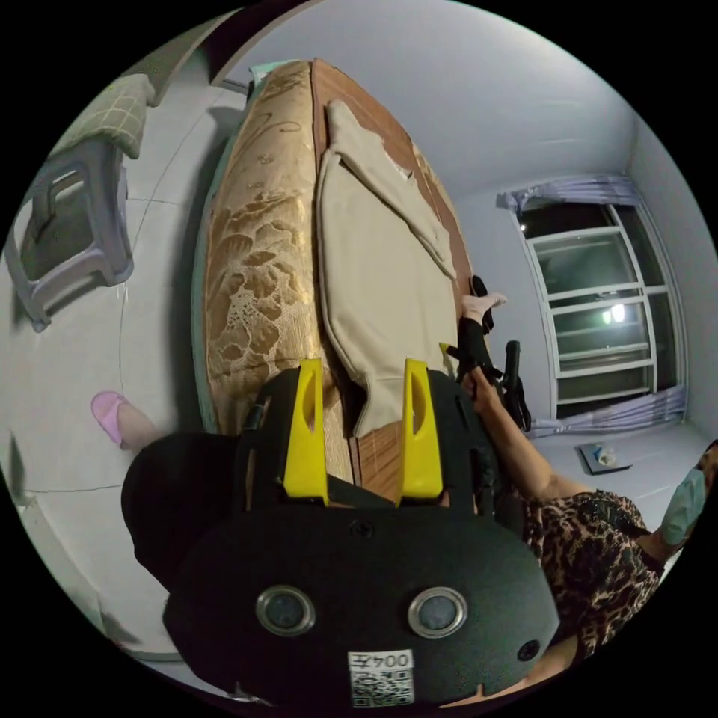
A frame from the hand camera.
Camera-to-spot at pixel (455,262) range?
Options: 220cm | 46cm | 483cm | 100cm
100cm
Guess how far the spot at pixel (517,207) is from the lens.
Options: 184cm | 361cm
184cm
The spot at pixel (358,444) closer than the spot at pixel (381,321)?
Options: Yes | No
Yes
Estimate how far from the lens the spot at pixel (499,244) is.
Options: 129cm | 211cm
211cm
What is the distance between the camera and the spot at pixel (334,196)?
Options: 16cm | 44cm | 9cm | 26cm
26cm
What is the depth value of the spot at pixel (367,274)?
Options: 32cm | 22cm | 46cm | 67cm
32cm
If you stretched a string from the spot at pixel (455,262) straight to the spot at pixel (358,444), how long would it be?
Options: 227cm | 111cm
111cm
